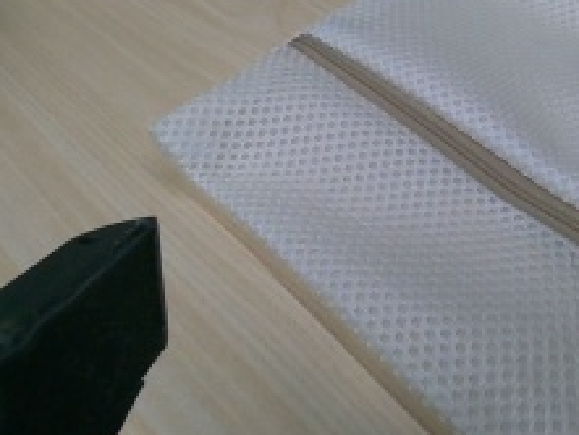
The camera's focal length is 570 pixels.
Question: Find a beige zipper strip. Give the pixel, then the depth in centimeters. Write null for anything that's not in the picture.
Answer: [509, 184], 17.5 centimetres

